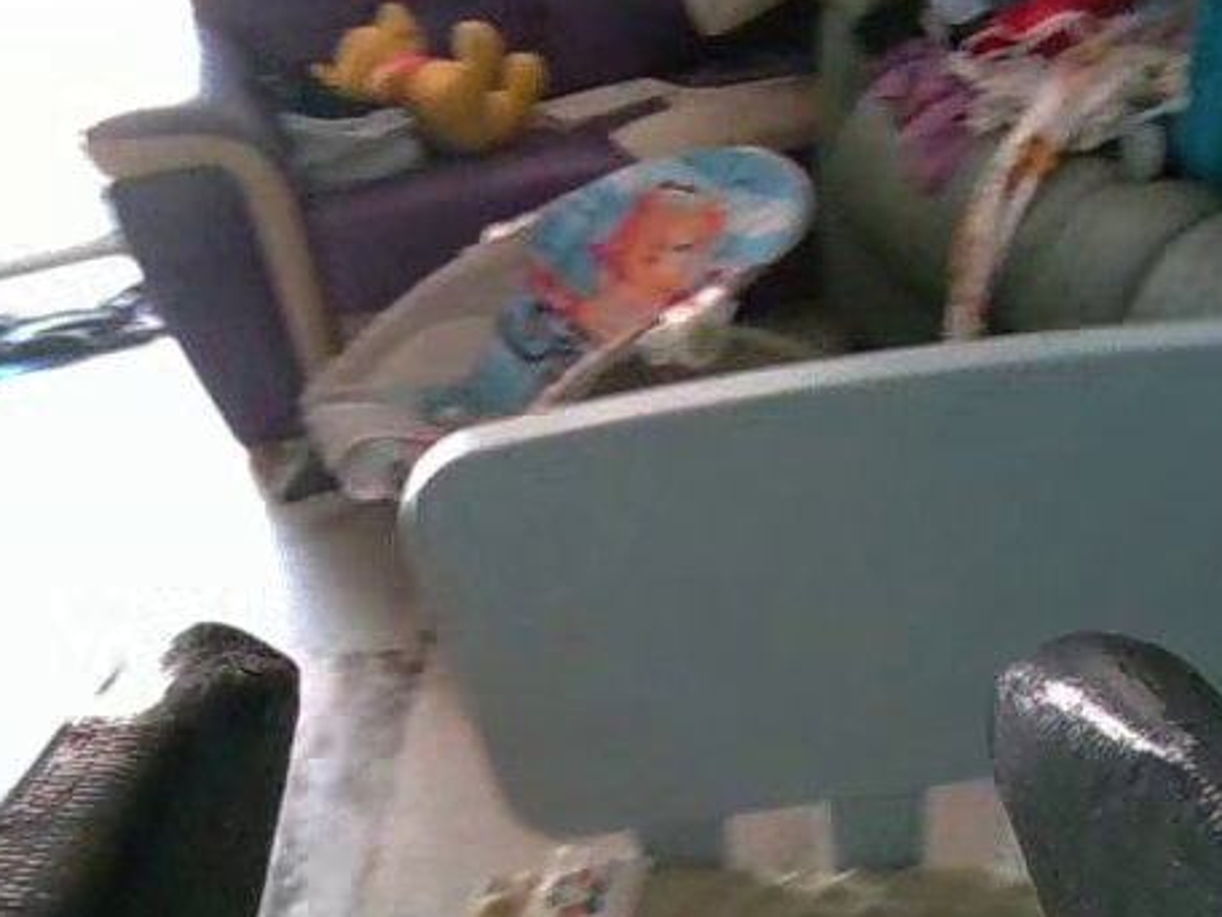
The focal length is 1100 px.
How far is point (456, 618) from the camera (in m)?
0.44
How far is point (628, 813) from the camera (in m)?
0.49
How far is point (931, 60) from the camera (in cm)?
127.2
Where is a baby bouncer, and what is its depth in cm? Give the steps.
Pixel: (639, 256)
Edge pixels: (307, 420), (809, 203)
Span in pixels = √((809 - 307)² + (420 - 203)²) = 547 px
Actual span ≈ 66.9 cm
Distance from the camera = focal length · actual span / span in pixels = 1100 · 66.9 / 547 = 134.5 cm
